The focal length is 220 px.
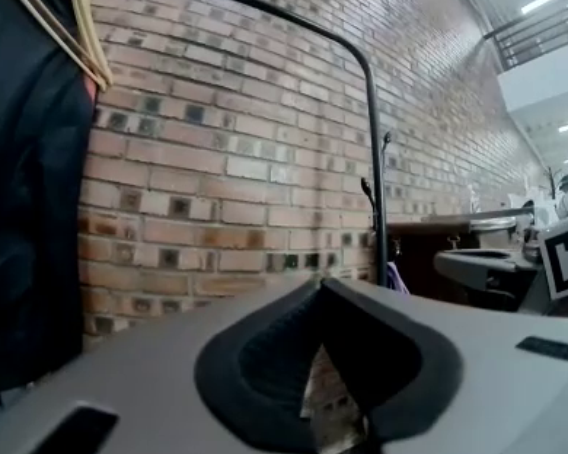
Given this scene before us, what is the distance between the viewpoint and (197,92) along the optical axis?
1.686 ft

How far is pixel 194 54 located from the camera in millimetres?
495

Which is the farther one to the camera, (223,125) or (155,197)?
(223,125)

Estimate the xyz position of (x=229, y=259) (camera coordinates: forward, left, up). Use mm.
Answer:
(581, 139, -85)

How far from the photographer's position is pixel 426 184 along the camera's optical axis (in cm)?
89.4

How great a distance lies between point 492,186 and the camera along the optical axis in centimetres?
131.6

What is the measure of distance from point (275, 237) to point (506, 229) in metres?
0.597

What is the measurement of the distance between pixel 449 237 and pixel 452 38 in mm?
2197

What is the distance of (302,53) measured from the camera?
61.8 centimetres

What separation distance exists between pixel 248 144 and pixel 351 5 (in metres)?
0.959

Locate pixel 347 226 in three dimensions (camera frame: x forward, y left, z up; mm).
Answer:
(716, -208, -2)

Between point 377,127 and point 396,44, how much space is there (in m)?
0.907

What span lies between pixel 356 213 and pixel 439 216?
0.469 meters

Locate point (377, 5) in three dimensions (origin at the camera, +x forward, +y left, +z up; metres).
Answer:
(0.773, -0.503, 1.256)

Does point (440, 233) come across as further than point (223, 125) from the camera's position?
No

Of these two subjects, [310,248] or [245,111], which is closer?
[245,111]

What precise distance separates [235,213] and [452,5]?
139.57 inches

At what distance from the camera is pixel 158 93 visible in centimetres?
47.8

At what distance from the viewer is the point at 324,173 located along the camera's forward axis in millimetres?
673

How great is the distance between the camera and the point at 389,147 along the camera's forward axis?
791 mm

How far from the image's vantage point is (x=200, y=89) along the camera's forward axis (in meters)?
0.516
